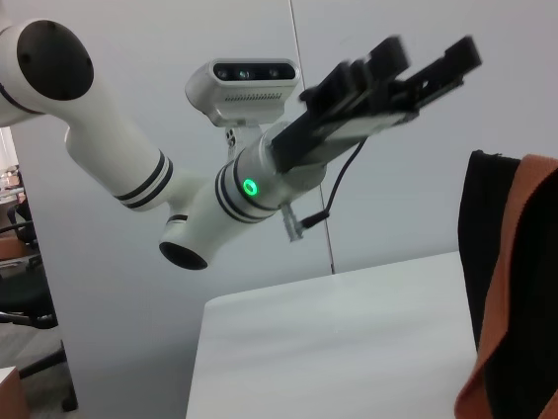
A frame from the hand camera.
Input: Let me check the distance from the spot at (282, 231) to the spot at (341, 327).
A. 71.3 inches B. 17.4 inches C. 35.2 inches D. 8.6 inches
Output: D.
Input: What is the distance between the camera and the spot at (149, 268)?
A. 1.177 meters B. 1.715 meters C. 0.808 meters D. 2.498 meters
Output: C.
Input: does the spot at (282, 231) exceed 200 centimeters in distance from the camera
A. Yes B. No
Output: B.
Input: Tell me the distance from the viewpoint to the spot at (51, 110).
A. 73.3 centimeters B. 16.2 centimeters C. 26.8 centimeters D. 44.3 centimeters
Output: D.
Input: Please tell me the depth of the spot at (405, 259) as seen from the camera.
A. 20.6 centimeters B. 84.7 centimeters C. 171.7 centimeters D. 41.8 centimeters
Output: B.
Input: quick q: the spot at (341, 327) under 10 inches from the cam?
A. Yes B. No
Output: B.
